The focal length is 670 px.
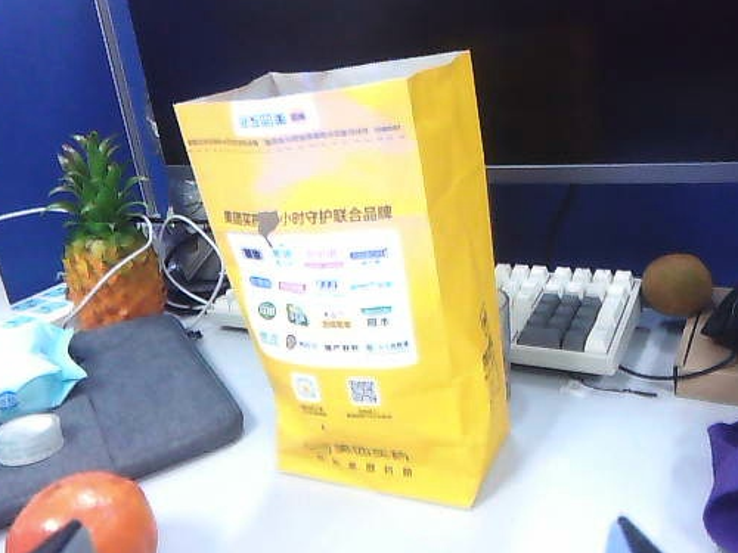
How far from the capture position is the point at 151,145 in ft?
3.196

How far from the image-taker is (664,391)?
54.6 centimetres

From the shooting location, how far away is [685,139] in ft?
1.723

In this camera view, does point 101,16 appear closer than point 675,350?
No

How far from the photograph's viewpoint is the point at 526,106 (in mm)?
574

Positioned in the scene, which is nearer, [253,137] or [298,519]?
[253,137]

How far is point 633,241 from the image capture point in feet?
2.291

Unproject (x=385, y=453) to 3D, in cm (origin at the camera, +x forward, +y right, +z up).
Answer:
(44.5, 1.1, -11.7)

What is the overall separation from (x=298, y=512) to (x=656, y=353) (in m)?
0.356

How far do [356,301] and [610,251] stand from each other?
0.420 metres

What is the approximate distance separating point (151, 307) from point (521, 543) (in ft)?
1.709

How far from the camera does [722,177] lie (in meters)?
0.519

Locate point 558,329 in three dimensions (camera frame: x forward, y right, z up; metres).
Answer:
(0.585, 0.168, -0.047)

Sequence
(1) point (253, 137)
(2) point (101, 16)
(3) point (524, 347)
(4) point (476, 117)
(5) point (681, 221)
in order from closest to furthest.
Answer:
(1) point (253, 137) < (4) point (476, 117) < (3) point (524, 347) < (5) point (681, 221) < (2) point (101, 16)

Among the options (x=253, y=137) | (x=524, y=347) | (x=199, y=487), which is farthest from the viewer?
(x=524, y=347)

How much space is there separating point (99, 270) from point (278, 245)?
41.2cm

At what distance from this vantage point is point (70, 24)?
89.5 cm

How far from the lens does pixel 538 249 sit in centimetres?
74.6

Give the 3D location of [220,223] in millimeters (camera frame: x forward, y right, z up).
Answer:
(423, -92, 33)

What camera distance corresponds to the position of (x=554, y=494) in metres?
0.444

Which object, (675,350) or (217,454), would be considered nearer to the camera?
(217,454)

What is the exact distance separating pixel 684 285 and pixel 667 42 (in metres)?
0.224

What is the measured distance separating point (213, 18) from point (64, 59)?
0.336 meters
